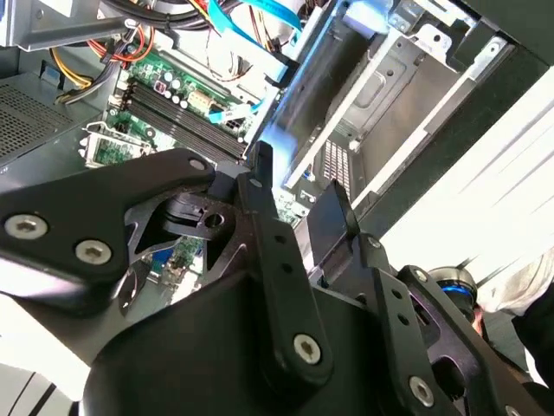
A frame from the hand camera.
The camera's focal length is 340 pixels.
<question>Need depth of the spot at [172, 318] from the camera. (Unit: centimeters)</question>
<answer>6.5 centimeters</answer>
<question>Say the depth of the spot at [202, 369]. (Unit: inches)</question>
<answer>2.3 inches</answer>
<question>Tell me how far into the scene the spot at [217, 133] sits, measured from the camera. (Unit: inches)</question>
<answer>14.0 inches</answer>
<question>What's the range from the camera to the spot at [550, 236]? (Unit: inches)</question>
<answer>15.2 inches</answer>
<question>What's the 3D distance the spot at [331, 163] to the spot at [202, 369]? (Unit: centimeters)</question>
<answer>25.7 centimeters</answer>
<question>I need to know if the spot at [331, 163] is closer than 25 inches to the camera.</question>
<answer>yep</answer>
